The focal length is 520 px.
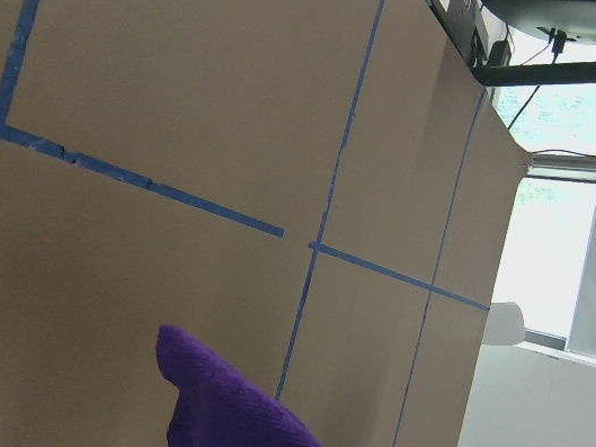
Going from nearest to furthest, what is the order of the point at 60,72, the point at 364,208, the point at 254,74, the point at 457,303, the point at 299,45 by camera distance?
1. the point at 60,72
2. the point at 254,74
3. the point at 299,45
4. the point at 364,208
5. the point at 457,303

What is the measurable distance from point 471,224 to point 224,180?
2.423 ft

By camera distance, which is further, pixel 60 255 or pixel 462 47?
pixel 462 47

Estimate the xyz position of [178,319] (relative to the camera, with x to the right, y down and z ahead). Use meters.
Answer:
(-0.113, 0.091, 0.493)

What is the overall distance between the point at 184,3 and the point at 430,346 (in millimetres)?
806

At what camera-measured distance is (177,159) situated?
46.8 centimetres

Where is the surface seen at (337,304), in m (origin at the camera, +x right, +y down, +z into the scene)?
(0.055, 0.112, 0.721)

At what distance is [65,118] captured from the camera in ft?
1.25

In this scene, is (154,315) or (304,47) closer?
(154,315)

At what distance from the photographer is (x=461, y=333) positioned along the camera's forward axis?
1.17 metres

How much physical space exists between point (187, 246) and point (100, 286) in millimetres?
92

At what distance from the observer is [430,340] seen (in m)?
1.03

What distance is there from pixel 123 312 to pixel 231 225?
0.14 metres

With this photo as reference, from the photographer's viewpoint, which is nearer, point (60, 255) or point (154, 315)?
point (60, 255)

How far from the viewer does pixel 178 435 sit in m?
0.21

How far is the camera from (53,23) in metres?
0.37

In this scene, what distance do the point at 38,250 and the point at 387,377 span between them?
0.66m

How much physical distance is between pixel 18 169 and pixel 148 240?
0.405ft

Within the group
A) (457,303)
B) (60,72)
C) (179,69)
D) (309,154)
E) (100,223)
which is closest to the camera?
(60,72)

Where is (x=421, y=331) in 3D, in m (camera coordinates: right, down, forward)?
(0.234, 0.204, 0.981)

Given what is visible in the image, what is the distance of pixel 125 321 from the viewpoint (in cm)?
44.6

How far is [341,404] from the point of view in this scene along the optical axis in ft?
2.54

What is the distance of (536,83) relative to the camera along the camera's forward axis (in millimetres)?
1059
